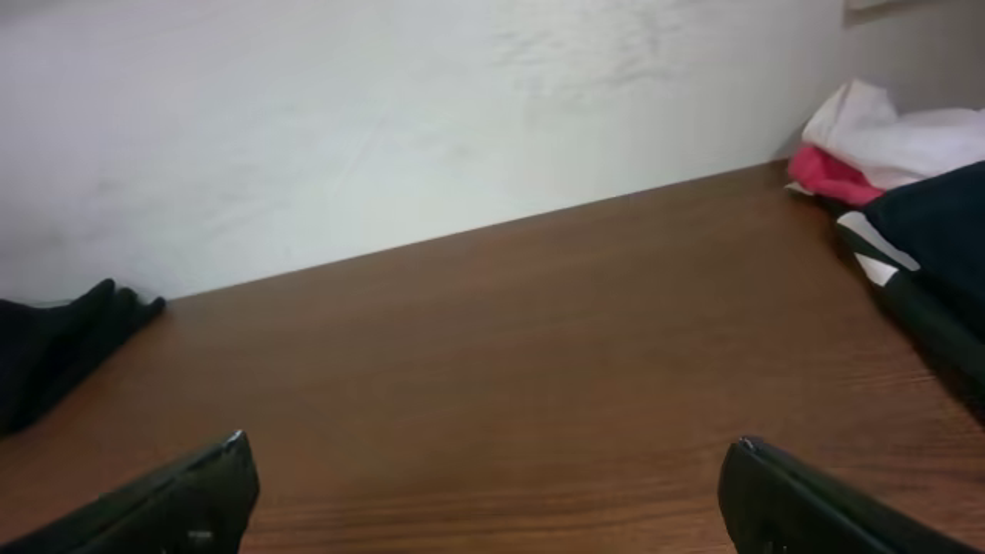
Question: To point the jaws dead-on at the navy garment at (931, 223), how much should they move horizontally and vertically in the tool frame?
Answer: Right by 0.298 m; down by 0.036 m.

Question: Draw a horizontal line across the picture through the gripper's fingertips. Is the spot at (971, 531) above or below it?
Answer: Below.

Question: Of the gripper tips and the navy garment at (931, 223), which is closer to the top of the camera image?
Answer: The navy garment at (931, 223).

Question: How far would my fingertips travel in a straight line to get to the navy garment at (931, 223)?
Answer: 0.390 m.

